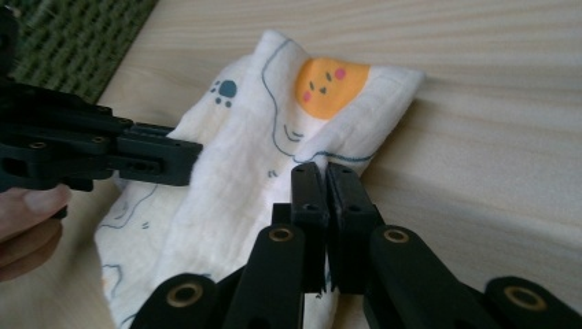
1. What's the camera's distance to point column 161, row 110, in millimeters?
Maybe 232 mm.
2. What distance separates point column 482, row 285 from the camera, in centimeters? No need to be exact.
Roughly 9 cm from the viewpoint.
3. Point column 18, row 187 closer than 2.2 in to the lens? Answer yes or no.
No
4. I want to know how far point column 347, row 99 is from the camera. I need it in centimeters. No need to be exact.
It's 10 cm away.
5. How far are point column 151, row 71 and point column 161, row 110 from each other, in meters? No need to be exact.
About 0.06 m apart.
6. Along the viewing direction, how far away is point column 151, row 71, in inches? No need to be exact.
About 11 in from the camera.
